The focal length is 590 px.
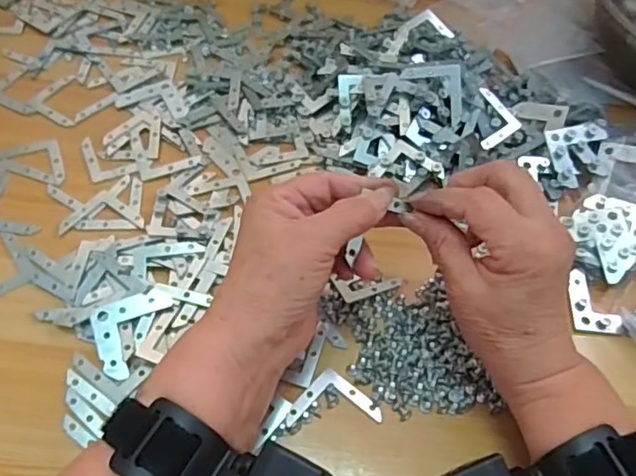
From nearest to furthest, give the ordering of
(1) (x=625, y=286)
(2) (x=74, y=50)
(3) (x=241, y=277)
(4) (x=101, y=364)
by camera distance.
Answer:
(3) (x=241, y=277)
(4) (x=101, y=364)
(1) (x=625, y=286)
(2) (x=74, y=50)

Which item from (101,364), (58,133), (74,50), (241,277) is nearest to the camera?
(241,277)

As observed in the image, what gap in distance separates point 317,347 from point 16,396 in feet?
0.550

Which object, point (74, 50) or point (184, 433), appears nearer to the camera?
point (184, 433)

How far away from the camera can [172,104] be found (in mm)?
461

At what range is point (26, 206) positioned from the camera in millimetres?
407

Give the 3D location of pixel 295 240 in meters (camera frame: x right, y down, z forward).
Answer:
(-0.011, 0.002, 0.285)

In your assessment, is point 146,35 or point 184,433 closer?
point 184,433

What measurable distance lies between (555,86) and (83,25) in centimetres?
39.3

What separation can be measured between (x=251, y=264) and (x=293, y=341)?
0.045 meters

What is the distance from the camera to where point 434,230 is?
12.24 inches

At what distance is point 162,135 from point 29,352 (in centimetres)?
18.0

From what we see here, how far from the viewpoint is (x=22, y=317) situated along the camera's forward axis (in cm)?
35.6

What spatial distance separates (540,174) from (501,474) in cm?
23.9

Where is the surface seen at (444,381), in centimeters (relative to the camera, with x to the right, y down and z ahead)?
(7.3, 8.4, 34.0)

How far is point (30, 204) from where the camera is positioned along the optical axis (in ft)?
1.338

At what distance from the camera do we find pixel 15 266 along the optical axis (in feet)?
1.238

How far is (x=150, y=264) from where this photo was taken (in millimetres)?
373

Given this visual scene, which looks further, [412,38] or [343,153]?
[412,38]

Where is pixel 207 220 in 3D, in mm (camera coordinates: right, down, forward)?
(-73, -12, 400)

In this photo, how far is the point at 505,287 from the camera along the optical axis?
0.282m

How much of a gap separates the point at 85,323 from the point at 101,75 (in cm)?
22.4

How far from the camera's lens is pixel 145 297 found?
35.6 cm
